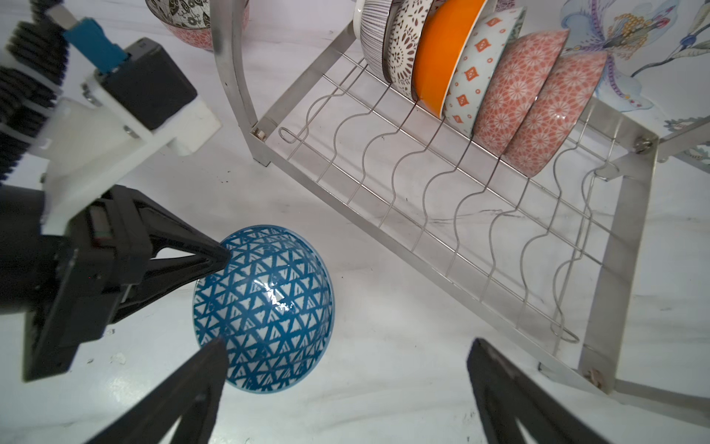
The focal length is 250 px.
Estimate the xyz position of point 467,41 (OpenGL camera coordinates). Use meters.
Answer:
(0.113, 0.146, -0.229)

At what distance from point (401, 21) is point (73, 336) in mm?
311

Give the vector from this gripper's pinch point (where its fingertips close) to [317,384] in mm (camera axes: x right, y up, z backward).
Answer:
(-25, -104, -140)

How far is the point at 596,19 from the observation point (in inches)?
13.40

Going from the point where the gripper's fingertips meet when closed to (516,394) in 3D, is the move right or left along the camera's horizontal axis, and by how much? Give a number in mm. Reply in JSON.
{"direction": "right", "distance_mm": 49}

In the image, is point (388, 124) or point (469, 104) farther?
point (388, 124)

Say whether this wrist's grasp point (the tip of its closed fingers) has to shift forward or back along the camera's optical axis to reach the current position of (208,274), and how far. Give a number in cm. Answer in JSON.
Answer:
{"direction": "forward", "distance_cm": 10.1}

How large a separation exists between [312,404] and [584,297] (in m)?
0.320

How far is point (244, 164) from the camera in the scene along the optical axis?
0.295 metres

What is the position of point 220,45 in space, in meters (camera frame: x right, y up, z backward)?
(-0.085, 0.105, -0.169)

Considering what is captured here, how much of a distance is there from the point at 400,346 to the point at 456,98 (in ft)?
0.787

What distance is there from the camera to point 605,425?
0.250m

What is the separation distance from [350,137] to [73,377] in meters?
0.347

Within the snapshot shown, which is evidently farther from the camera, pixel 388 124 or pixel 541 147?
pixel 388 124

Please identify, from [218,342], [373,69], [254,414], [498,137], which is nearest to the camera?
[218,342]

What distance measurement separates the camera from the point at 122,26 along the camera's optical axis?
33.9 centimetres

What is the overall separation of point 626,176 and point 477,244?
0.192m

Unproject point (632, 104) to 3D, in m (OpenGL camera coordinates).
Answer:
(0.455, 0.156, -0.393)

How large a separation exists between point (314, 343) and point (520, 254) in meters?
0.256

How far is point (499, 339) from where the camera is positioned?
0.866ft

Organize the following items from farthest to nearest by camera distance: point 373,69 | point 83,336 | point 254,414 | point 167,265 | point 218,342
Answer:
point 373,69 → point 254,414 → point 167,265 → point 83,336 → point 218,342

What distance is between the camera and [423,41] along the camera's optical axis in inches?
9.55

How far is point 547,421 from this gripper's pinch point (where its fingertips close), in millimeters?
61

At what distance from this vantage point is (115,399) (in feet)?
0.707

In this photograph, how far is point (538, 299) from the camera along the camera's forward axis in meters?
0.281

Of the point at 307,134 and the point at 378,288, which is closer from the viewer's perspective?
the point at 378,288

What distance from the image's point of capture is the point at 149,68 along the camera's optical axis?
104 millimetres
